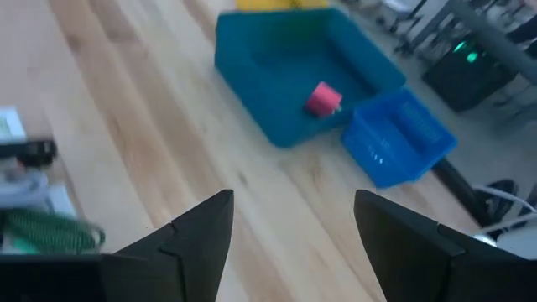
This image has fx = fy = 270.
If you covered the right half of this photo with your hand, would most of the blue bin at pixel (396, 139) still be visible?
No.
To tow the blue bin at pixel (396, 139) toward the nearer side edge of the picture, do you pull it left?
No.
